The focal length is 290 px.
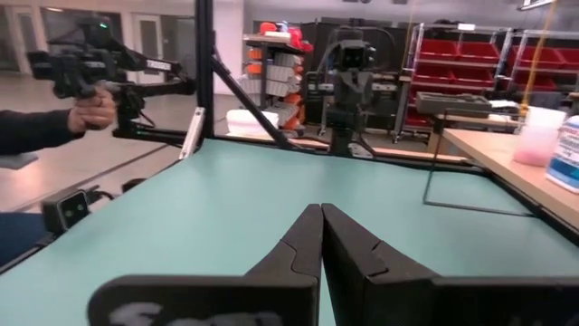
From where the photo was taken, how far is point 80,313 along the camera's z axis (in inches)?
10.65

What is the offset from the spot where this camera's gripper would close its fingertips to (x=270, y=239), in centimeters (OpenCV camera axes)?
(-3.8, 8.6, 30.1)

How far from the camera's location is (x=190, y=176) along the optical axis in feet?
1.931

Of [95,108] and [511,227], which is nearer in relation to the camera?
[511,227]

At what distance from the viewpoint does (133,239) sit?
38.1 cm

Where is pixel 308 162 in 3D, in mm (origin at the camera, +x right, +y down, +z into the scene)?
(45, -5, 722)

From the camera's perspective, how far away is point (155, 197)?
0.490 metres

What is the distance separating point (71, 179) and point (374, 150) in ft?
8.747

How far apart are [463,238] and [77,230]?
558 mm

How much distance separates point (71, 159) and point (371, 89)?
3.302 m

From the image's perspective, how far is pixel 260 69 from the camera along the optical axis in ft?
8.650

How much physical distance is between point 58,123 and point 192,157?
27.5cm

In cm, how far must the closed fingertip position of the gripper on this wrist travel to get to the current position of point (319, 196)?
44.4

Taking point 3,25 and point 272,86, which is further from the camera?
point 3,25

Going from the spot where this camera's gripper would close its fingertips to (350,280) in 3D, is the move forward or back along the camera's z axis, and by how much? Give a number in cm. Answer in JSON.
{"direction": "back", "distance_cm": 4.1}

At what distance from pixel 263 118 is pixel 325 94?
0.210 metres

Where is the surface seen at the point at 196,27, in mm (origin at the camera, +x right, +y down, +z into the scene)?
(-226, -330, 700)

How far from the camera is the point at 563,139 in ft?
0.870

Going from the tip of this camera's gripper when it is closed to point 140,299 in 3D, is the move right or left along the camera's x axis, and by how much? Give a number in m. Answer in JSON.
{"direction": "left", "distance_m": 0.029}

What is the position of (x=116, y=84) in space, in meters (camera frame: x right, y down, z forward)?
(-0.462, -0.211, 0.767)

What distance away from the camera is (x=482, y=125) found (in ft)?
7.085

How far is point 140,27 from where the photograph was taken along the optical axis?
14.520ft

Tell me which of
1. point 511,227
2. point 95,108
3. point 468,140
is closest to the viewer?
point 468,140

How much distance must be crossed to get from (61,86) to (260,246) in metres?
0.464

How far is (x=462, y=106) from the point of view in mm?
2178

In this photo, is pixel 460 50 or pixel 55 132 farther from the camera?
pixel 460 50

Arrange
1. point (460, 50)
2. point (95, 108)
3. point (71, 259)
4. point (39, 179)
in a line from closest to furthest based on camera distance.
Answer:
point (71, 259)
point (95, 108)
point (39, 179)
point (460, 50)
